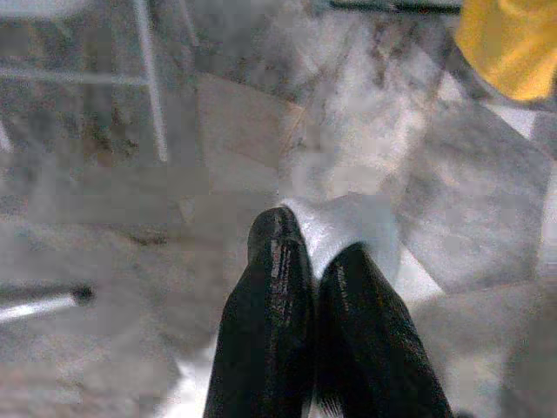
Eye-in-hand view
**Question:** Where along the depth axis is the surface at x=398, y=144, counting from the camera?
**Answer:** About 79.5 centimetres.

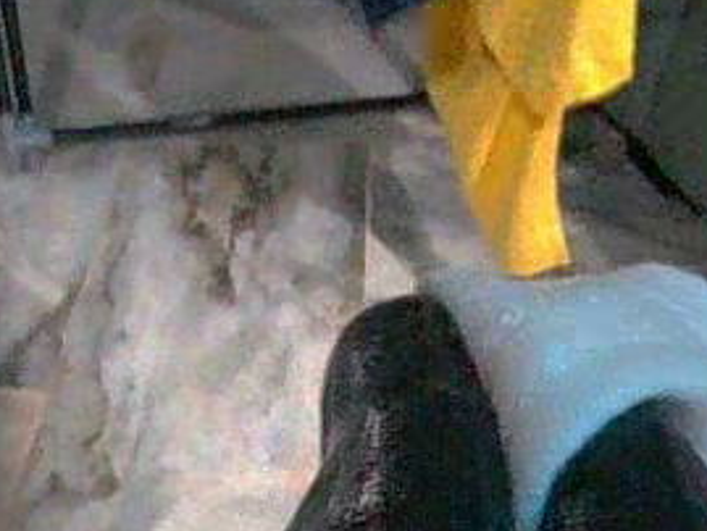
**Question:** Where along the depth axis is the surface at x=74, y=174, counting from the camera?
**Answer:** About 116.3 centimetres.

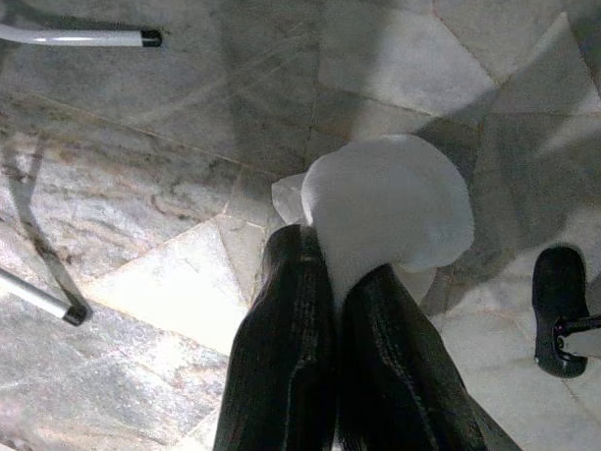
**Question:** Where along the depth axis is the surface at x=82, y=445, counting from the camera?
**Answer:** About 67.0 centimetres.

